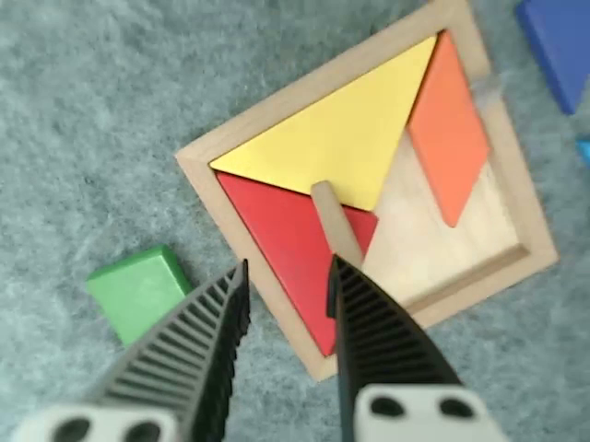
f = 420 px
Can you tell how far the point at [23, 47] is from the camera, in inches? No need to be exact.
6 in
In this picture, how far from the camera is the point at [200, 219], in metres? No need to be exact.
0.18 m
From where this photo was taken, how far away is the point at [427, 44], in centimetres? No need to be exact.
15 cm
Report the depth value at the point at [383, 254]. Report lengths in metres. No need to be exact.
0.19 m
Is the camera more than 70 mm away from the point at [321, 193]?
yep
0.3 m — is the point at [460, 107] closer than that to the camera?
yep
